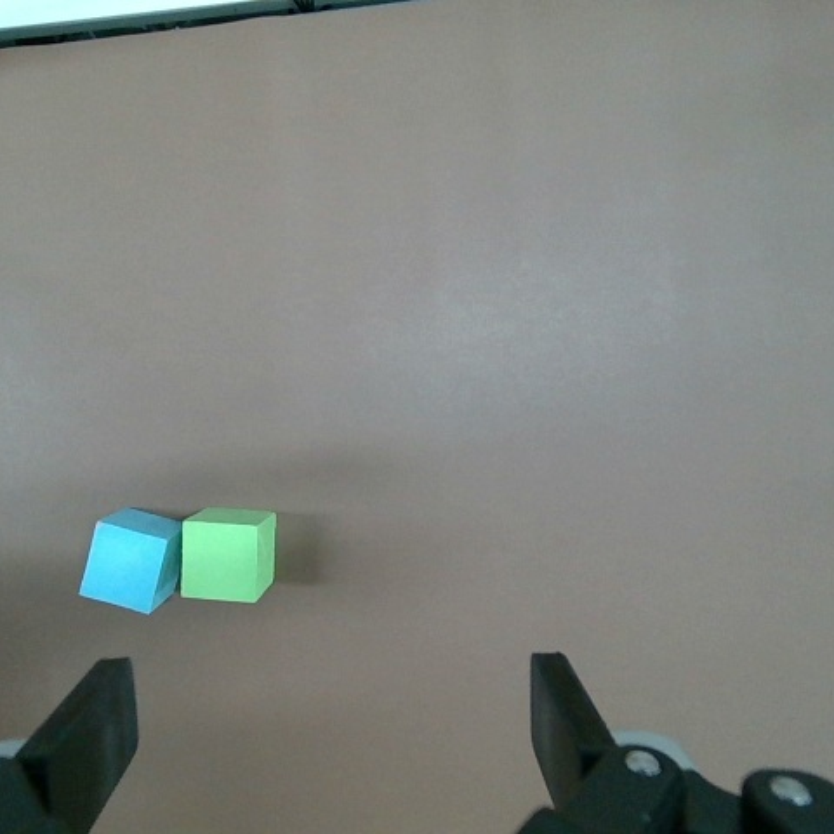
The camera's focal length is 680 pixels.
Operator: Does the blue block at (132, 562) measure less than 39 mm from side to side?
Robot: no
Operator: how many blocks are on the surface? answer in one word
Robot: two
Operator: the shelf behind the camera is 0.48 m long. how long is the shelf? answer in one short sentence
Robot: the shelf is 0.48 m long.
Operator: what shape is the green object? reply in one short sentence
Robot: it's shaped like a cube.
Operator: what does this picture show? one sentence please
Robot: a blue block and a green block sit side by side on a plain brownish-grey surface, with black gripper fingers at the bottom of the view.
